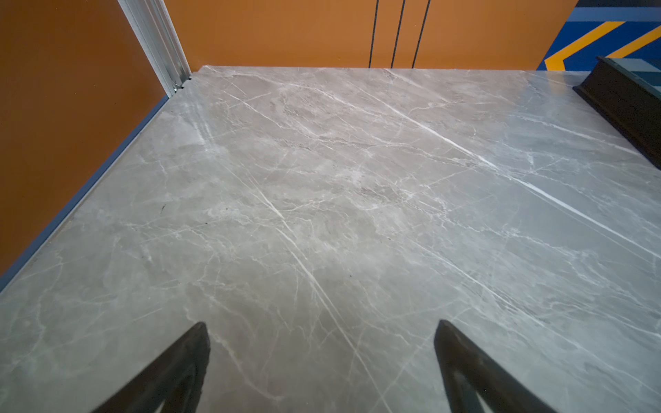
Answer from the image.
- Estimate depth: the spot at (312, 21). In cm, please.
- 35.6 cm from the camera.
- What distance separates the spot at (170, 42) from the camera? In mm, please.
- It's about 376 mm away.
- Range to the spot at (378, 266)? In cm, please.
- 17.1 cm or so.
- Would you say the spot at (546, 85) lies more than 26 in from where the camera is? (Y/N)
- N
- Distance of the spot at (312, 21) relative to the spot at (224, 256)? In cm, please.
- Around 35.3 cm.
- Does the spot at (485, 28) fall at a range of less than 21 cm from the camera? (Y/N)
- N
